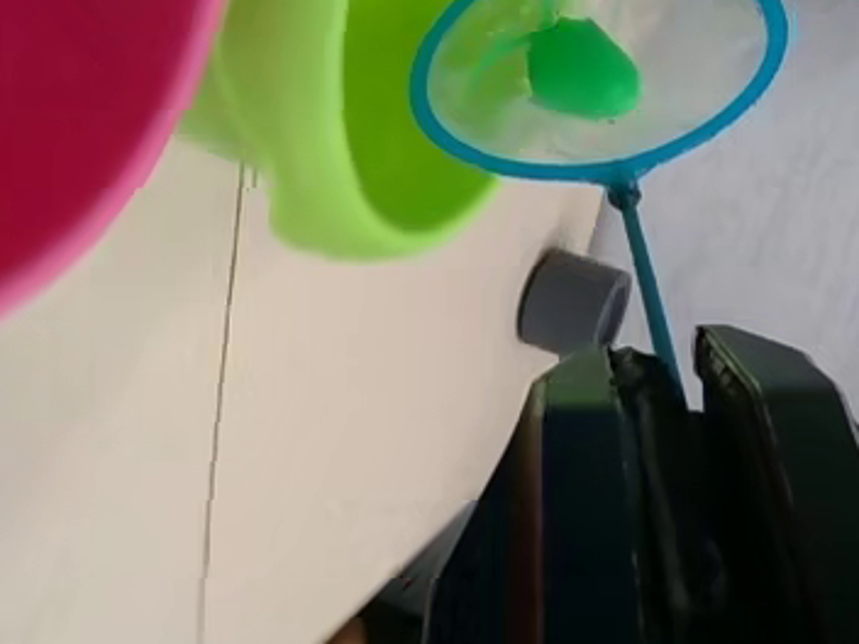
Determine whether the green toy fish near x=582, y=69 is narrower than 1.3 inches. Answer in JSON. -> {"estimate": true}
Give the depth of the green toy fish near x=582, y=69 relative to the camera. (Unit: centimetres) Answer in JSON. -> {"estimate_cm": 19.1}
